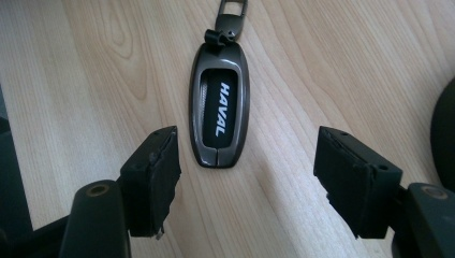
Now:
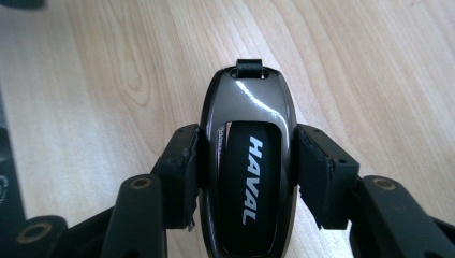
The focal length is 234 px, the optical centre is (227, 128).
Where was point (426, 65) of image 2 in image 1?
[376, 14]
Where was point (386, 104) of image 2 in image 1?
[343, 48]
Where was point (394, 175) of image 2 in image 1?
[354, 107]
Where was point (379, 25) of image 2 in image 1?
out of view
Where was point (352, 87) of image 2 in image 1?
[313, 35]
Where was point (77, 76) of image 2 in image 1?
[66, 36]
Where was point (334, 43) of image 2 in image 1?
out of view
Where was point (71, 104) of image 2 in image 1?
[60, 60]
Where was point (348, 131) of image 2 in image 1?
[310, 72]
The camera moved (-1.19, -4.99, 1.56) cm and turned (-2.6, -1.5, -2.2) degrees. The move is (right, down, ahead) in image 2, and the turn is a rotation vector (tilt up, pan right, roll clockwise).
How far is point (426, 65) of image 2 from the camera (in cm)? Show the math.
Match in image 1: (376, 14)
Lens distortion: small
With the camera's turn undone = (376, 14) rotated by (2.6, 1.5, 2.2) degrees = (393, 5)
Disparity in y = 5 − 65 = -60 px
Pixels from centre = 5 − 128 = -123 px
Depth = (focal length × move down − pixels from centre × move ahead) / disparity = (234 × (-4.99) − (-123) × 1.56) / (-60) = (-1167.66 − (-191.88)) / (-60) = -975.78 / (-60) = 16.3 cm
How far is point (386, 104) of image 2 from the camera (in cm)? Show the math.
Match in image 1: (343, 48)
Lens distortion: small
With the camera's turn undone = (343, 48) rotated by (2.6, 1.5, 2.2) degrees = (356, 40)
Disparity in y = 40 − 104 = -64 px
Pixels from centre = 40 − 128 = -88 px
Depth = (focal length × move down − pixels from centre × move ahead) / disparity = (234 × (-4.99) − (-88) × 1.56) / (-64) = (-1167.66 − (-137.28)) / (-64) = -1030.38 / (-64) = 16.1 cm
